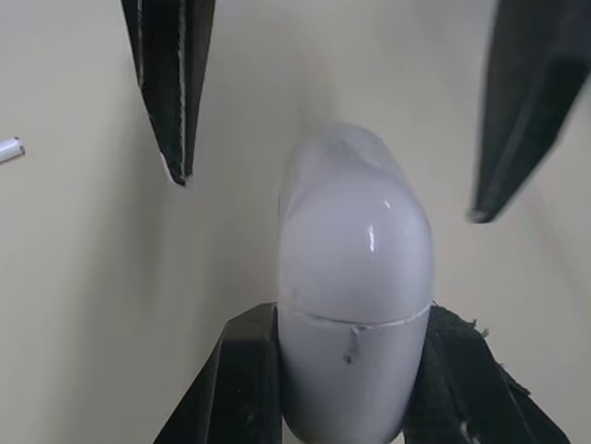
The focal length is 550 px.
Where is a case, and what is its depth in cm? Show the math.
Position in the image: (352, 286)
Endpoints: (278, 289), (431, 294)
Apparent size = √((431 − 278)² + (294 − 289)²) = 153 px
True size ≈ 1.9 cm
Depth = focal length × true size ÷ apparent size = 550 × 1.9 ÷ 153 = 6.8 cm
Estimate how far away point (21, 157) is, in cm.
20.6
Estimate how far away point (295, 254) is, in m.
0.068
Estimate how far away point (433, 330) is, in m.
0.074
